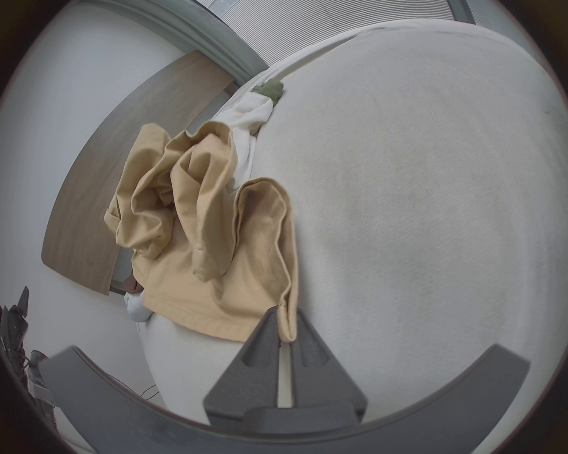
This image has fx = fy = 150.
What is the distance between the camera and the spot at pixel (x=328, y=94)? 14.3 centimetres.
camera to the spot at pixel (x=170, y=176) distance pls 12.1 centimetres.
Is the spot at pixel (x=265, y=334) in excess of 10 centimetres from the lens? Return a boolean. False
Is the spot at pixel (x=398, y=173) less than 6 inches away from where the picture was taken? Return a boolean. True
